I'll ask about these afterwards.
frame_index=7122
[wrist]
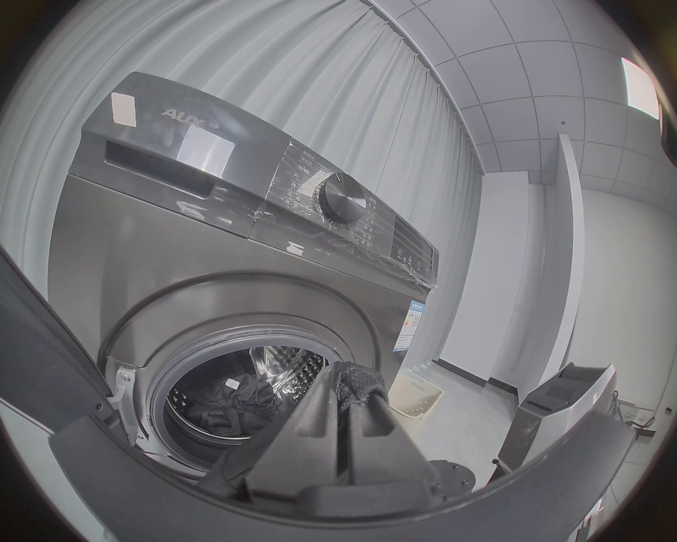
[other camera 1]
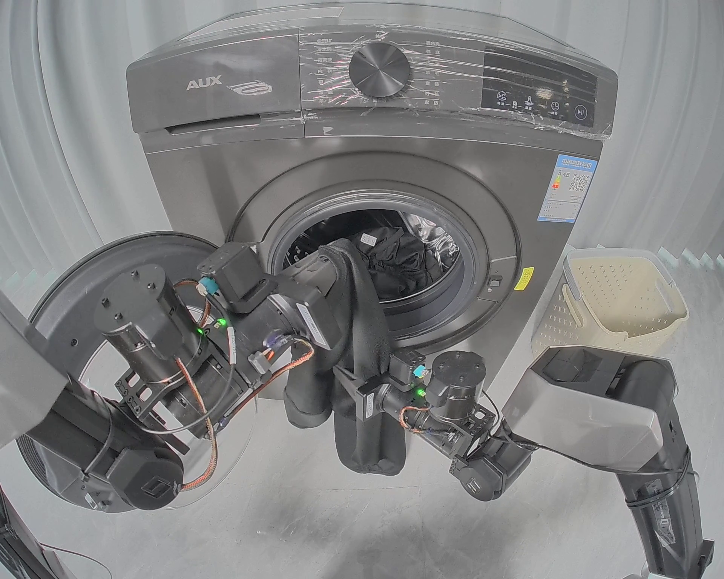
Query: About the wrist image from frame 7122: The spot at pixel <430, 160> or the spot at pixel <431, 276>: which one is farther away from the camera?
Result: The spot at pixel <430, 160>
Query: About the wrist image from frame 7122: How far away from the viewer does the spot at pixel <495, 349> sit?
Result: Roughly 67.5 in
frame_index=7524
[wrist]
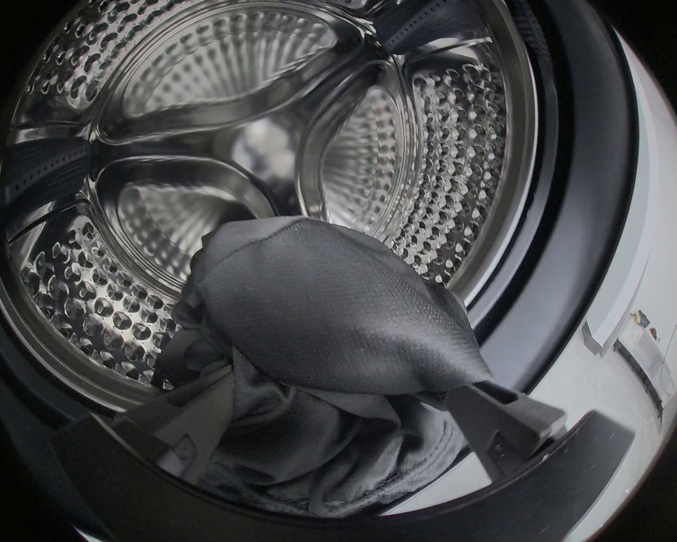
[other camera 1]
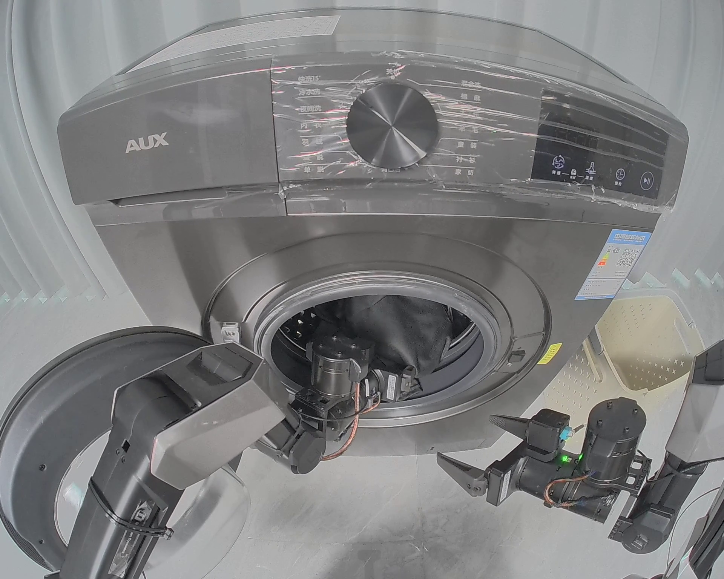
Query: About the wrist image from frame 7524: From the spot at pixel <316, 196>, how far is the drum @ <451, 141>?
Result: Roughly 7.6 in
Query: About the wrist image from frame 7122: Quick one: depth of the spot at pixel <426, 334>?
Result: Roughly 65.0 in
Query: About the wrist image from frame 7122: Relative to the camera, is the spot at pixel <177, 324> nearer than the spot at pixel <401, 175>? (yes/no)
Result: Yes
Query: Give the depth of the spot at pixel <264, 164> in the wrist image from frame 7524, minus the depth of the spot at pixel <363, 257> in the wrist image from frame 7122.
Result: -2.4 in
